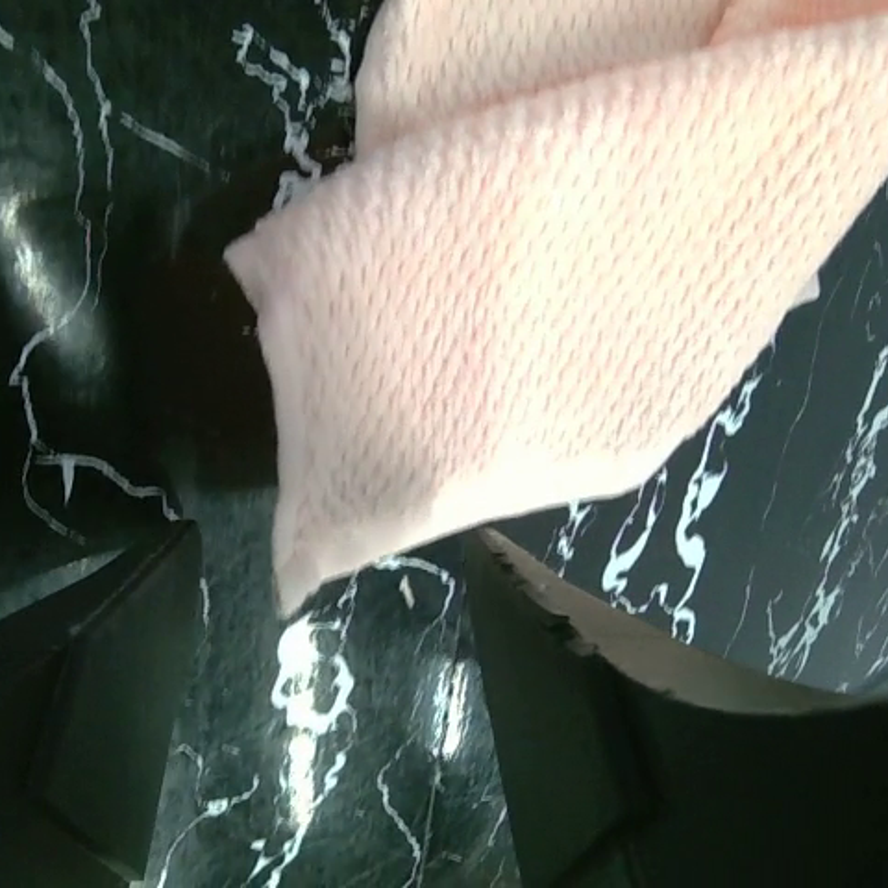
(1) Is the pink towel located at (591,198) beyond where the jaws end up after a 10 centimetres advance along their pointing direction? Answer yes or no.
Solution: No
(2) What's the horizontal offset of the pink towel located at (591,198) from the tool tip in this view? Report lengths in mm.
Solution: right by 52
